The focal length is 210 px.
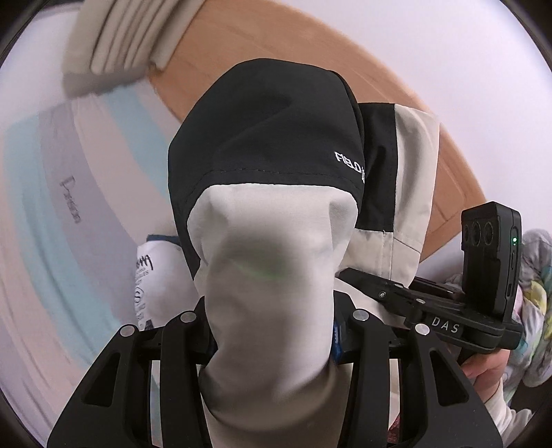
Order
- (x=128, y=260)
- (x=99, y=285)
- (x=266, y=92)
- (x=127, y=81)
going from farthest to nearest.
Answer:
(x=127, y=81)
(x=128, y=260)
(x=99, y=285)
(x=266, y=92)

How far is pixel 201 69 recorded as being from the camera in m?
0.589

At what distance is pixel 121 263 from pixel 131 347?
1.380 feet

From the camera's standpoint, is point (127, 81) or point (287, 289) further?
point (127, 81)

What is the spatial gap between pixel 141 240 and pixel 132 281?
105mm

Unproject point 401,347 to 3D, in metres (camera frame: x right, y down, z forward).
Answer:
(0.049, 0.046, 0.061)

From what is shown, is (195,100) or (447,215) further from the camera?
(195,100)

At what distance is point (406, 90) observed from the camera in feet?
1.341

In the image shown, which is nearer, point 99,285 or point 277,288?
point 277,288

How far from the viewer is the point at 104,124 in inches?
18.61

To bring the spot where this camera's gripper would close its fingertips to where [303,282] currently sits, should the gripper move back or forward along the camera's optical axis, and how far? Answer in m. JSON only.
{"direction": "back", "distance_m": 0.061}

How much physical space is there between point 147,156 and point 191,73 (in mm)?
381

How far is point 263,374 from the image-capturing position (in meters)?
0.063

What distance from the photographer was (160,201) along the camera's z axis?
508 mm

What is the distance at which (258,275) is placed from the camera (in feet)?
0.232

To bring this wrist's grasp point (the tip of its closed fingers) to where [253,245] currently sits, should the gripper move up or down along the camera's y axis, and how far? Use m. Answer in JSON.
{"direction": "up", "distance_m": 0.028}

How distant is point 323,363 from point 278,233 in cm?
5.2

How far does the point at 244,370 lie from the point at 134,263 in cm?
43.9

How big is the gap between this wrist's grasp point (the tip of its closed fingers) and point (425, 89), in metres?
0.648

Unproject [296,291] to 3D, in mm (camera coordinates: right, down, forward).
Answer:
(8, 22, 69)

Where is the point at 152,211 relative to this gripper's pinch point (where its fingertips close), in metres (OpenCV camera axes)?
(-0.309, -0.074, 0.351)

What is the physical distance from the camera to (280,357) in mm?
64

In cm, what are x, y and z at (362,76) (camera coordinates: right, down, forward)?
(24.5, -41.6, 44.2)

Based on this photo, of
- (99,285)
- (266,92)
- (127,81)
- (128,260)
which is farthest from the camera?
(127,81)

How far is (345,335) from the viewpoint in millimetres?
72

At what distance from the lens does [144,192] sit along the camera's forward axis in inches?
19.29

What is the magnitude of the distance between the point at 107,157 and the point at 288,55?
613 millimetres
